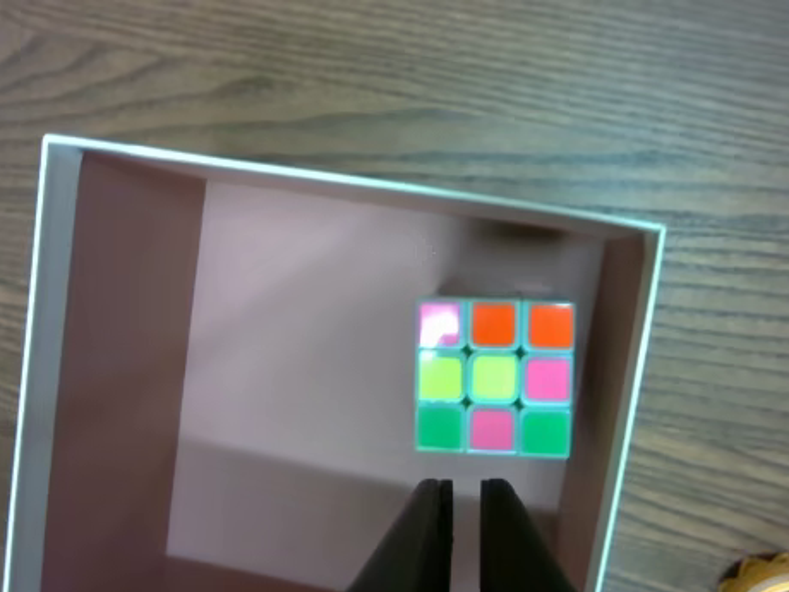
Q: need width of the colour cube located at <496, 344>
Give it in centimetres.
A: 5.4 centimetres
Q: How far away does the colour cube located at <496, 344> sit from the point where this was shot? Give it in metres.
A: 0.193 metres
